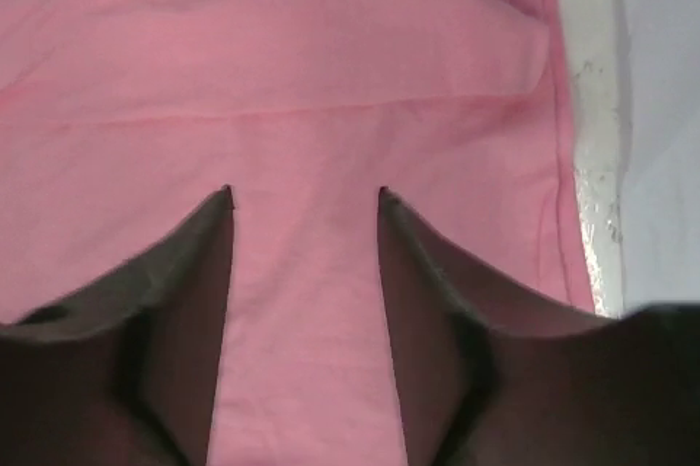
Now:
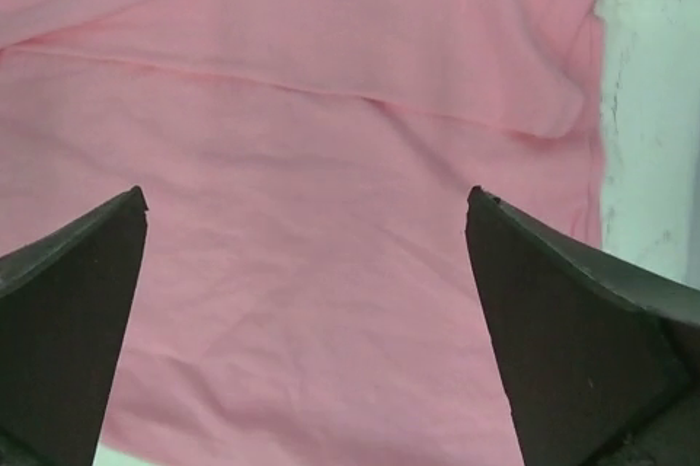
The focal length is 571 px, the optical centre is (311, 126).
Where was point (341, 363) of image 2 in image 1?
[259, 281]
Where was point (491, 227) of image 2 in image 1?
on the gripper
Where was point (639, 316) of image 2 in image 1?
on the gripper
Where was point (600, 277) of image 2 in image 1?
on the gripper
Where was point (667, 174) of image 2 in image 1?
out of view
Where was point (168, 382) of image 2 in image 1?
hidden
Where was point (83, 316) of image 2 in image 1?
on the gripper
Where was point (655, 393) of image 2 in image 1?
on the gripper
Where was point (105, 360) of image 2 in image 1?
on the gripper
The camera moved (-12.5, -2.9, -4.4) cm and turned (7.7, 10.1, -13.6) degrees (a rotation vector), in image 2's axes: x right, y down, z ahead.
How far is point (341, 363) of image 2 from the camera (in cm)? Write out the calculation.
Match in image 1: (259, 281)
Lens distortion: small
With the camera's turn undone = (259, 281) rotated by (-7.7, -10.1, 13.6) degrees = (102, 344)
Parallax in x = 102 − 341 = -239 px
Pixels from centre = 102 − 311 = -209 px
Depth = (focal length × move right − pixels from centre × move ahead) ÷ parallax = (571 × (-12.5) − (-209) × (-4.4)) ÷ (-239) = (-7137.5 − 919.6) ÷ (-239) = -8057.1 ÷ (-239) = 33.7 cm
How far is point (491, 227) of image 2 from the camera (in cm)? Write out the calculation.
Match in image 1: it moves with the camera, so can't triangulate
Depth by eye ≈ 13.0 cm
